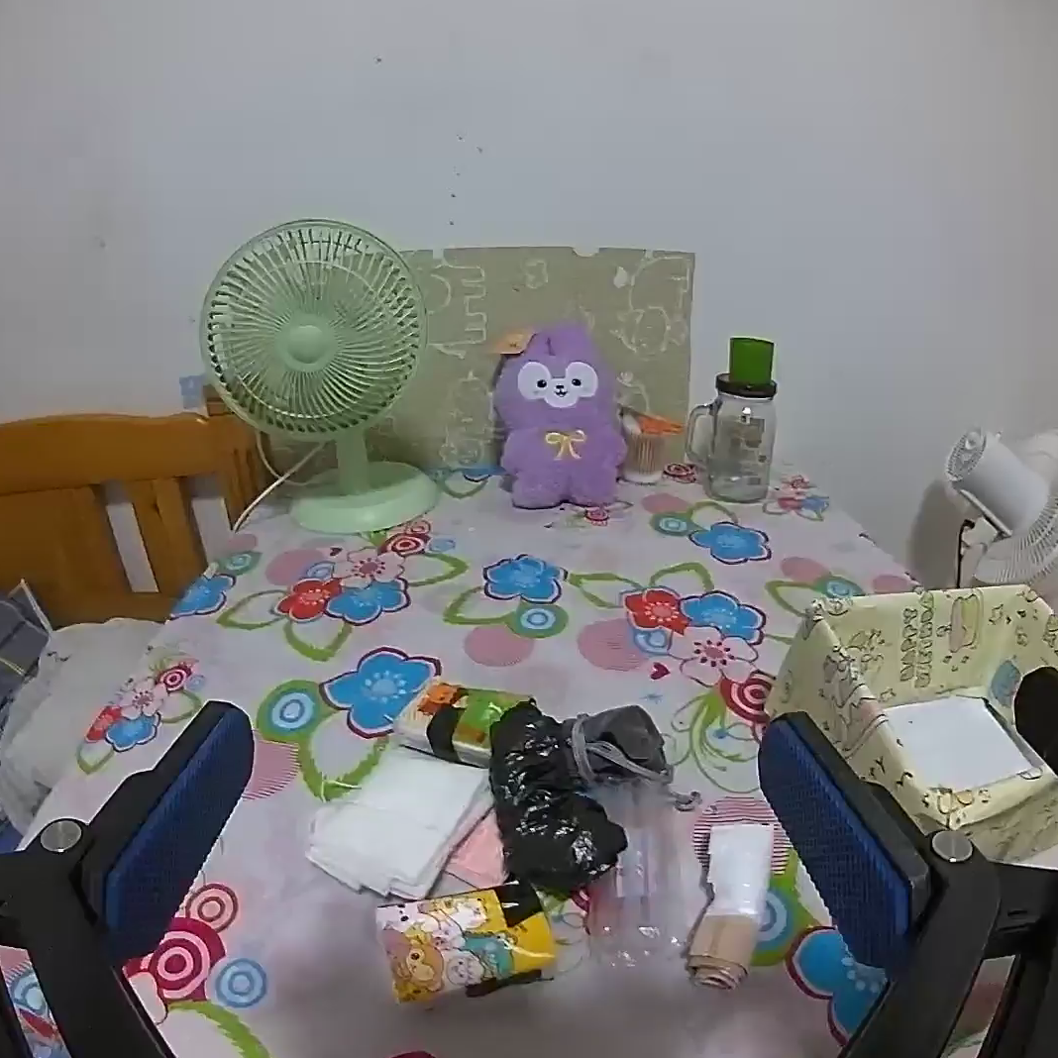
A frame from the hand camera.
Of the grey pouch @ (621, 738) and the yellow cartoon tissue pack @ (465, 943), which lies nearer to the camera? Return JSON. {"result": "yellow cartoon tissue pack"}
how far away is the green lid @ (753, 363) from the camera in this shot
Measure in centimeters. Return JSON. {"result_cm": 60.9}
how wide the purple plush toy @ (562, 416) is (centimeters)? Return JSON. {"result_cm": 13.2}
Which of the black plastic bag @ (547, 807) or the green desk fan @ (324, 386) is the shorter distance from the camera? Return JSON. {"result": "black plastic bag"}
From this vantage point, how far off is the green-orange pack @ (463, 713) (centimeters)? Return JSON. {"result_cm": 34.4}
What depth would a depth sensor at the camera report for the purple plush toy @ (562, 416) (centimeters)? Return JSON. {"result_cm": 65.2}
